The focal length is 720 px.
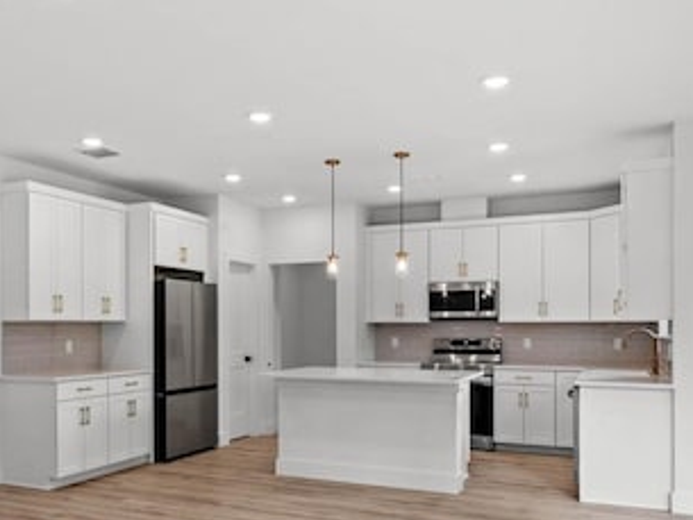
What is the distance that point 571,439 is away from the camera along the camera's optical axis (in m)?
7.10

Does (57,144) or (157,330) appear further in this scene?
(157,330)

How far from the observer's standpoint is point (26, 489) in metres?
5.47

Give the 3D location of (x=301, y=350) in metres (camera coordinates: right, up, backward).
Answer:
(-0.60, -1.18, -9.22)

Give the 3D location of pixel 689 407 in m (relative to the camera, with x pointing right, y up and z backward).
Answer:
(2.34, -1.03, -5.14)

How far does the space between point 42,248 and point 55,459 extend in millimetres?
1730

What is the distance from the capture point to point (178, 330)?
6.93 meters

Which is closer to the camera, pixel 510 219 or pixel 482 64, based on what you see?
pixel 482 64

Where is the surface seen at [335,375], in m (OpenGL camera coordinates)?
(-0.10, -0.95, -5.82)

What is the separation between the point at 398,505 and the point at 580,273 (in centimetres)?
346

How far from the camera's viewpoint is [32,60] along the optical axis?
383cm

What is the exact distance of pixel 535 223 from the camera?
766 cm

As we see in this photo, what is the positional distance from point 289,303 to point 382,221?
1.61m

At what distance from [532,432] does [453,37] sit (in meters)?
4.75

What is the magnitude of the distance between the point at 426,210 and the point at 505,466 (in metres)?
3.18

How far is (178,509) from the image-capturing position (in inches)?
192

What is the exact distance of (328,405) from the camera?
19.5 feet

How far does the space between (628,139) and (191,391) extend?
4.49 metres

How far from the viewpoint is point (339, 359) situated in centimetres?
803

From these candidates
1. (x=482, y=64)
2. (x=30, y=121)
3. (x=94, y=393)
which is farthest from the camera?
(x=94, y=393)

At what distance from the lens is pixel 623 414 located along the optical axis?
17.4 ft

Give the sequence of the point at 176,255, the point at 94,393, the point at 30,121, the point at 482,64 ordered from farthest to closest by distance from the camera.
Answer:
the point at 176,255, the point at 94,393, the point at 30,121, the point at 482,64
